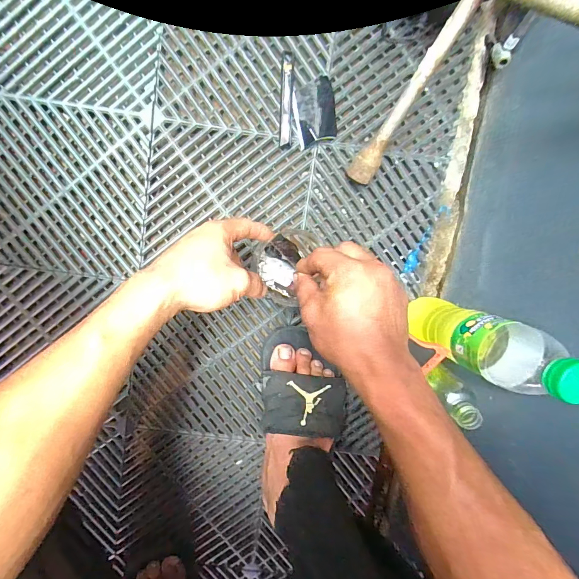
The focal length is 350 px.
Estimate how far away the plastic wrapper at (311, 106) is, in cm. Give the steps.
Edge pixels: (287, 51), (287, 147)
Physical size: about 11.5 cm
Size in pixels = 147 - 51 = 96 px
Depth = focal length * physical size / size in pixels = 350 * 11.5 / 96 = 41.9 cm
